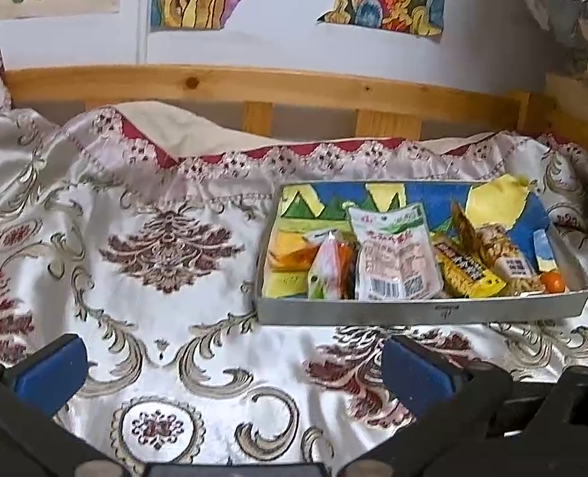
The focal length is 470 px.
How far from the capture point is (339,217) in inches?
24.03

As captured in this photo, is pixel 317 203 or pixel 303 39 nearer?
pixel 317 203

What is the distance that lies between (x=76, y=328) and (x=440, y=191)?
1.605 feet

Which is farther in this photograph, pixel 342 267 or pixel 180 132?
pixel 180 132

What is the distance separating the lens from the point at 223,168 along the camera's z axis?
25.81 inches

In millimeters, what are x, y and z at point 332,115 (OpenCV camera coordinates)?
(66, -201, 743)

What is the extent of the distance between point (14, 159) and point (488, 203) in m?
0.64

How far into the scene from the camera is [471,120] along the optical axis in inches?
30.24

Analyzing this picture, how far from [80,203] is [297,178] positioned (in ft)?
0.98

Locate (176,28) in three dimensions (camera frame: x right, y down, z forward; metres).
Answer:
(-0.190, -0.353, 0.700)

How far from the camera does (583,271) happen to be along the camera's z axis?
42.5 cm

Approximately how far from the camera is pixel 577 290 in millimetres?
426

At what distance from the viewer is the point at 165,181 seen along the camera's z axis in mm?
633

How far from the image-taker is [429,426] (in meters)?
0.07

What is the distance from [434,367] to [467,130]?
755 millimetres

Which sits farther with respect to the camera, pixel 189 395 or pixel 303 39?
pixel 303 39

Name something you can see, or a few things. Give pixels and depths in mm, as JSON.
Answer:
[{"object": "bed", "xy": [168, 87], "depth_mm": 679}, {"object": "small orange fruit", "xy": [552, 281], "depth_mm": 425}, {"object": "low grey box", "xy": [417, 310], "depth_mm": 420}]

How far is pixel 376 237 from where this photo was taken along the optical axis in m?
0.50
